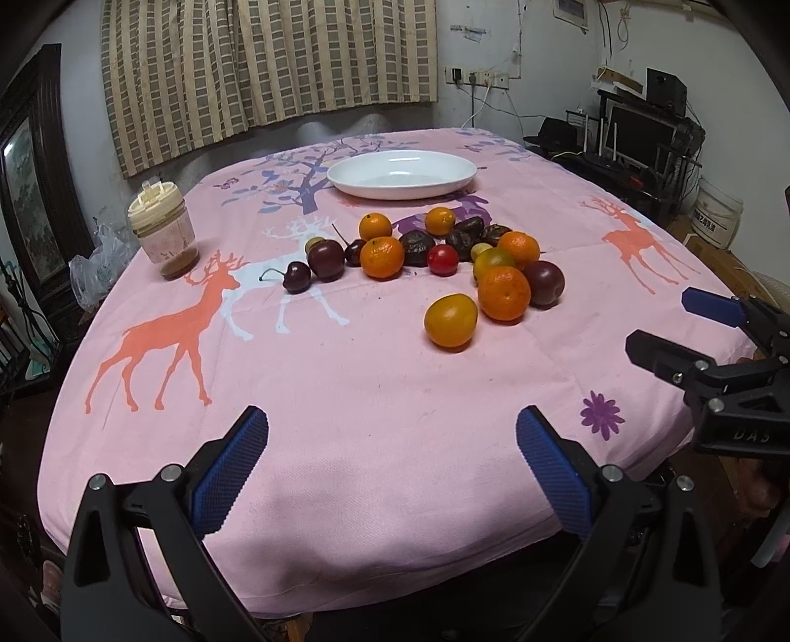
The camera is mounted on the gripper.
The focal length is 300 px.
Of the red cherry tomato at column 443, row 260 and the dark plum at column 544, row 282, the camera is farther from the red cherry tomato.
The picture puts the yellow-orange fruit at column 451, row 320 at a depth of 0.208 meters.
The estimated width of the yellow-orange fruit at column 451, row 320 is 0.038 meters.
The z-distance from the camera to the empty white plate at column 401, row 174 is 0.519 meters.
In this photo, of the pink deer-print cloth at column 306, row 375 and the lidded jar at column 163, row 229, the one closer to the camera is the pink deer-print cloth.
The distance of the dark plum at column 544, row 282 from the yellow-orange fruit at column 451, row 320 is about 0.097 meters.
